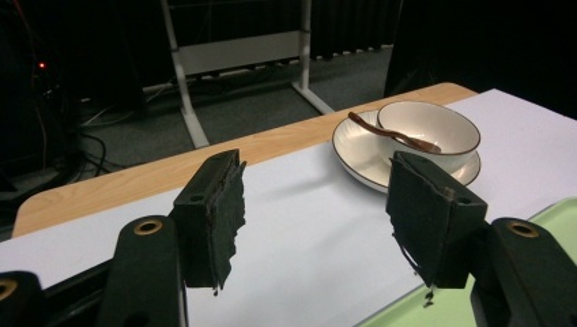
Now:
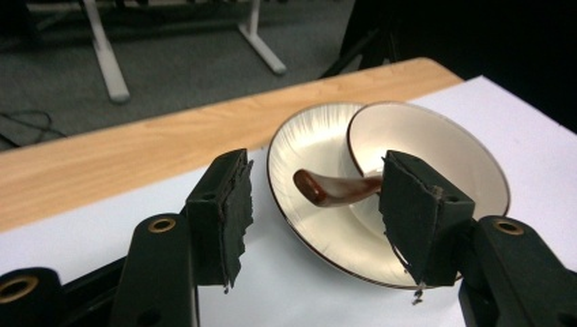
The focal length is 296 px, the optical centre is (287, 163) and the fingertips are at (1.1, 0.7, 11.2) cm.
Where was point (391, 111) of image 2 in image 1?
[406, 106]
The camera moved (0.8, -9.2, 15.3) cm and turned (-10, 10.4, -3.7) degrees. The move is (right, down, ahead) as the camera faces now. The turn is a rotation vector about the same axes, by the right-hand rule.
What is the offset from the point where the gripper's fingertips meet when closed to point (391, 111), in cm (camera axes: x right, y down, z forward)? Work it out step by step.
In image 1: (406, 106)
Lens distortion: small
Without the rotation = (406, 106) rotated by (10, -10.4, 3.7) degrees = (356, 61)
Shift in y = 61 − 111 = -50 px
Pixels from centre = 61 − 163 = -102 px
Depth = (focal length × move down − pixels from centre × move ahead) ÷ shift = (296 × (-9.2) − (-102) × 15.3) ÷ (-50) = (-2723.2 − (-1560.6)) ÷ (-50) = -1162.6 ÷ (-50) = 23.3 cm
Right of the camera = (x − centre x) × depth ÷ focal length = (391 − 287) × 23.3 ÷ 296 = 8.2 cm
Down from the camera = (y − centre y) × depth ÷ focal length = (111 − 163) × 23.3 ÷ 296 = -4.1 cm
From the fingertips = (right, down, depth) − fingertips = (8.2, -4.1, 23.3) − (1.1, 0.7, 11.2) = (7.1, -4.8, 12.1) cm
Between the fingers? no
